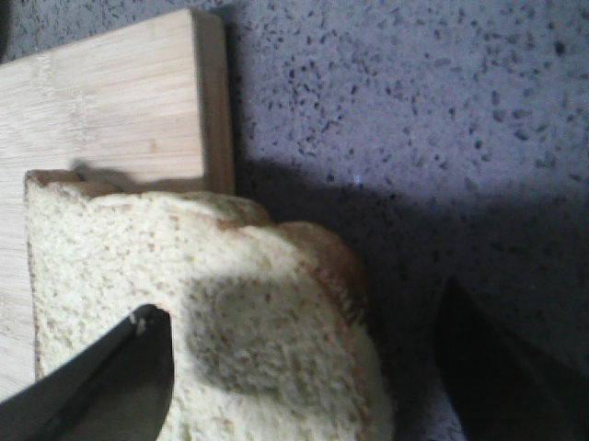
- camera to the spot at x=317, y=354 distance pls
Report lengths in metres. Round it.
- Depth: 0.11 metres.
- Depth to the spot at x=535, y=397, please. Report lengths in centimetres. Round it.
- Roughly 7 centimetres.
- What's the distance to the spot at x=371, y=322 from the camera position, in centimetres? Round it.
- It's about 11 centimetres away.
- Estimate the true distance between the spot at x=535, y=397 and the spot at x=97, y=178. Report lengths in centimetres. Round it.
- Around 16 centimetres, point to point.
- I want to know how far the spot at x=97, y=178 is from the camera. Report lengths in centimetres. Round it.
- Close to 18 centimetres.
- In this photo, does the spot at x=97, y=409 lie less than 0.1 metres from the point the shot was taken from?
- yep
